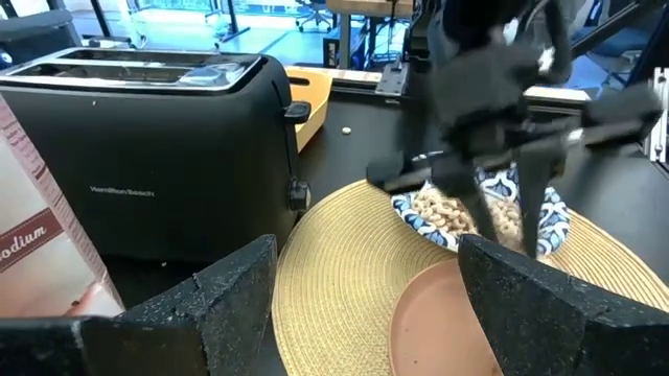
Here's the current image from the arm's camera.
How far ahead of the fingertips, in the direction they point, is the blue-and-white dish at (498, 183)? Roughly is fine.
0.30 m
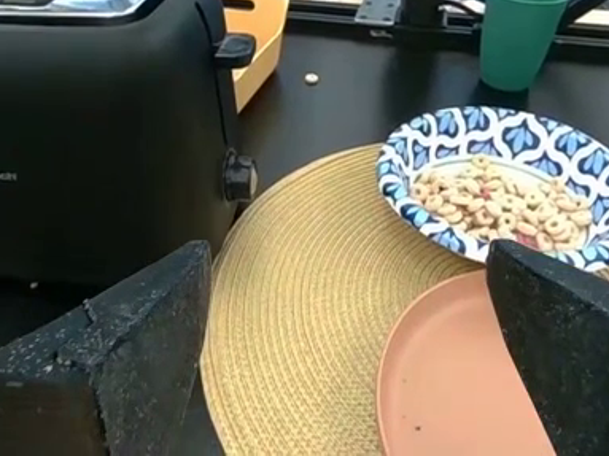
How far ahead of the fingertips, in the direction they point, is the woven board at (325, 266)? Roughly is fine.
0.21 m
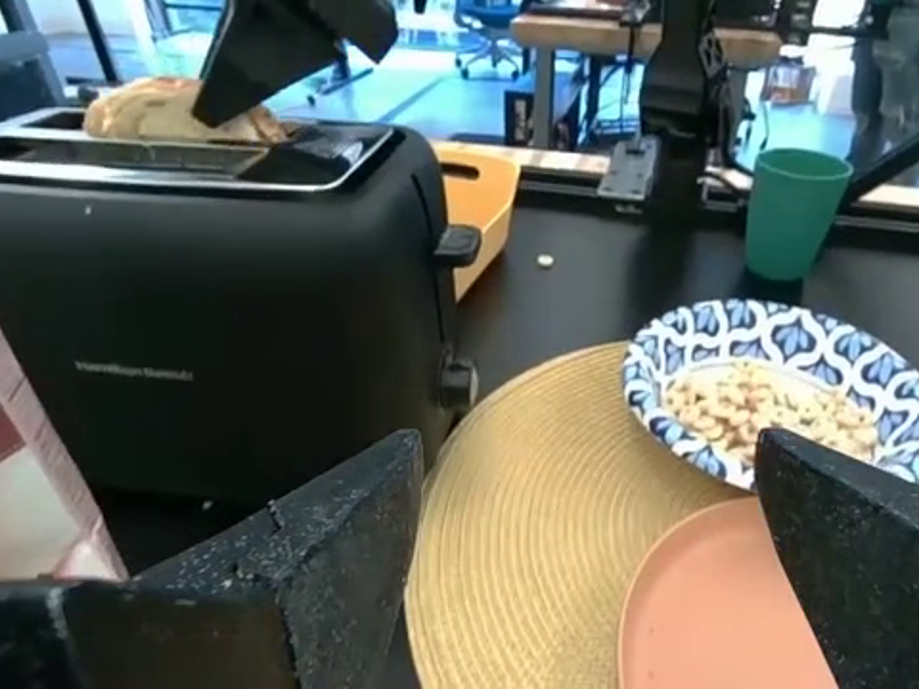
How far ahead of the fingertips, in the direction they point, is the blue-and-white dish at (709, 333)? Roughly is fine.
0.32 m
